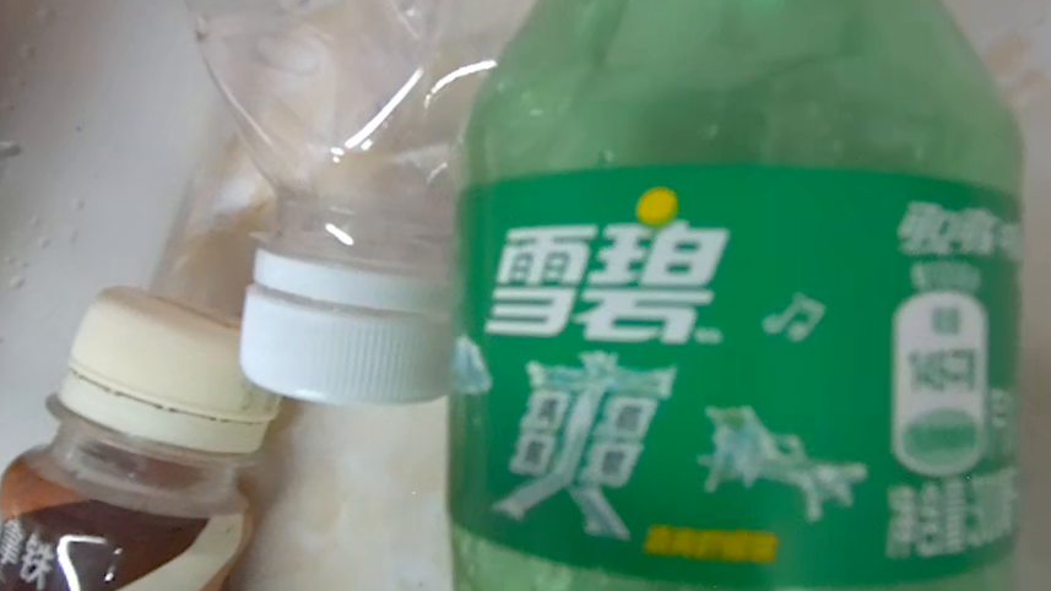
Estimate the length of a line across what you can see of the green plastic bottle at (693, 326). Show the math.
Real size ≈ 5.2 cm
Edge pixels: (458, 324), (1016, 330)
Apparent size = √((1016 − 458)² + (330 − 324)²) = 558 px
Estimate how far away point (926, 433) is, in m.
0.069
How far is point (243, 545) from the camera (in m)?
0.142
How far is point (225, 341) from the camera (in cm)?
13.3
